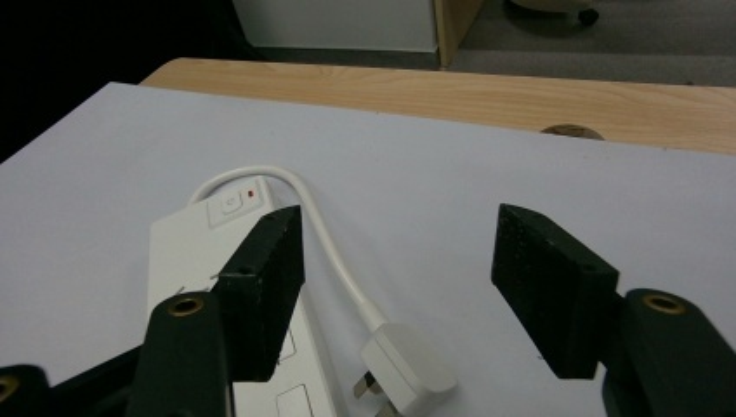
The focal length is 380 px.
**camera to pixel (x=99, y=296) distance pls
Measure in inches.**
10.2in.

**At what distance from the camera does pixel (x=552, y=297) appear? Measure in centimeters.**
7.7cm.

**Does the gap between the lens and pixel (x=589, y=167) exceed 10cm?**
Yes.

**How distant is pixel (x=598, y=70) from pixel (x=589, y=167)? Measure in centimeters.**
121.8cm.

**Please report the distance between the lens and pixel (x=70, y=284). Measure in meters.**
0.274m.

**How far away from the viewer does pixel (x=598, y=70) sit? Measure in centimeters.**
120.5cm.

